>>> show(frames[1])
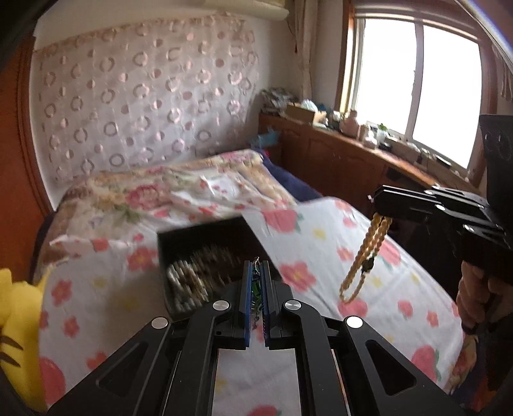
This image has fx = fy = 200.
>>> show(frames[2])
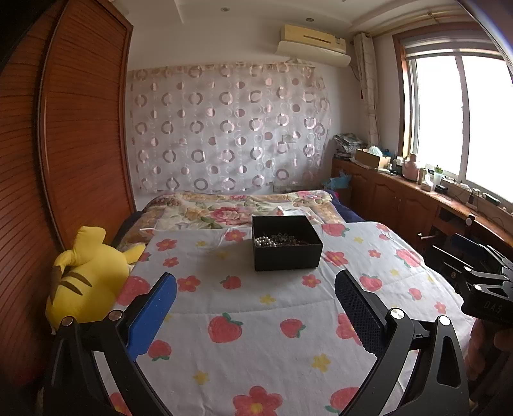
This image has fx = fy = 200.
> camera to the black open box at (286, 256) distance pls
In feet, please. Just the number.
1.1
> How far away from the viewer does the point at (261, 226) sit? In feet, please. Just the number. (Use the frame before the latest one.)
1.2
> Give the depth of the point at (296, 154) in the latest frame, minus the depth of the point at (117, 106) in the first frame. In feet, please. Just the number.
3.1
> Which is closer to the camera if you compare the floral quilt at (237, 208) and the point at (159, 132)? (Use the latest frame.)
floral quilt at (237, 208)
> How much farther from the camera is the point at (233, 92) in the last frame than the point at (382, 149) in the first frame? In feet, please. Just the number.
1.6
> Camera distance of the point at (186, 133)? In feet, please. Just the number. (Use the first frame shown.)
5.7
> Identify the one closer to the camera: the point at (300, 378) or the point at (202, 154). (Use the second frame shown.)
point at (300, 378)
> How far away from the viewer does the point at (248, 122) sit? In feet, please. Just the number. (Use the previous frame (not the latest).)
6.6
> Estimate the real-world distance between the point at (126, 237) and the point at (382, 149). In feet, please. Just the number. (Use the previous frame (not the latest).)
5.7
